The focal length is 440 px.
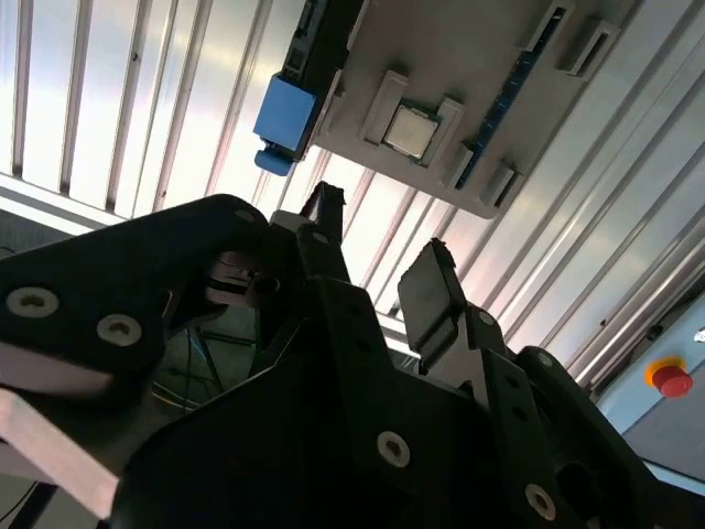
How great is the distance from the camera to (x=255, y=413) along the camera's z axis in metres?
0.068

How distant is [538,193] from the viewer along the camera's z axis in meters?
0.372

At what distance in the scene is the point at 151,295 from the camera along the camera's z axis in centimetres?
7.5

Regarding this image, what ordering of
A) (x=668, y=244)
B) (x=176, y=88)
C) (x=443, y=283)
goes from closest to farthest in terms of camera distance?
(x=443, y=283) < (x=176, y=88) < (x=668, y=244)

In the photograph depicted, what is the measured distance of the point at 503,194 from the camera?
0.344m

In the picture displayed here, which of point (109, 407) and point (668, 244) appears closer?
point (109, 407)

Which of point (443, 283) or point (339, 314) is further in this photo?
point (443, 283)

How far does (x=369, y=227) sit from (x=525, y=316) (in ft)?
0.604

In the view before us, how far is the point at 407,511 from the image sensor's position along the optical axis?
61mm

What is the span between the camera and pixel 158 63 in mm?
330

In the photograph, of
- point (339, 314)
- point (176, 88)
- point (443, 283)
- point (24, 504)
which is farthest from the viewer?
point (24, 504)

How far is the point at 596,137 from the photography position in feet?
1.145

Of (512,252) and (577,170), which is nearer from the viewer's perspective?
(577,170)

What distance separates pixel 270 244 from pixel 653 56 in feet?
1.169

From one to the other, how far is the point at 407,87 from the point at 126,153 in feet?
0.778

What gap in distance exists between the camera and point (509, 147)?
13.63 inches

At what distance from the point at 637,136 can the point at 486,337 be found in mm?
330

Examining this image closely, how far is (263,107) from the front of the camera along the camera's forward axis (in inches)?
7.48

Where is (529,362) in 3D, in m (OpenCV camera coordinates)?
(0.047, 0.026, 0.114)

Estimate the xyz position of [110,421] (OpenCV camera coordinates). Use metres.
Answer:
(-0.035, 0.023, 0.063)

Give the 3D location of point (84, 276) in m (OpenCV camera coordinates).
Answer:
(-0.044, 0.002, 0.072)

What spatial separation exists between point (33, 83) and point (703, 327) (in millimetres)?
600

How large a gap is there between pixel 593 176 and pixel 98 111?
41.0cm
